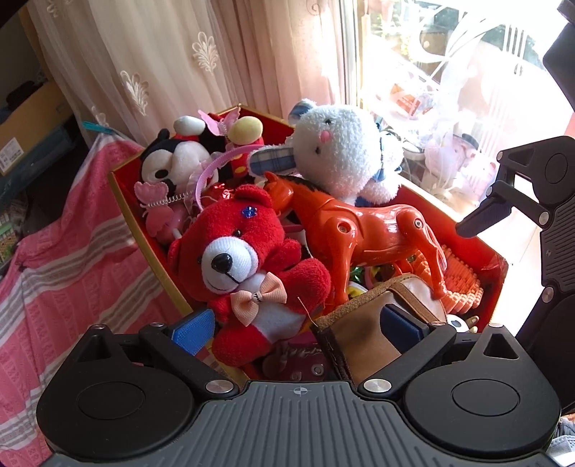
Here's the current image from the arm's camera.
1. what depth is the brown pouch at (363, 331) at
I need it in cm. A rough figure will do. Leave out the unit.
15
2. Distance of the black-and-white plush at (173, 162) from the lens in cm? A rough figure will do. Leave out the unit.
27
3. Say whether the red box at (124, 194) is located less than 10cm from the camera that shot this. True or false?
False
4. Please determine whether the red teddy bear at (248, 259) is closer to the camera than the orange plastic horse at (363, 230). True or false?
True
5. Do you think the surface at (501, 204) or the surface at (266, 44) is closer to the camera?
surface at (501, 204)
6. What's the depth of the white plush at (341, 151) in this frame in cm? A rough figure will do. Leave out the unit.
20
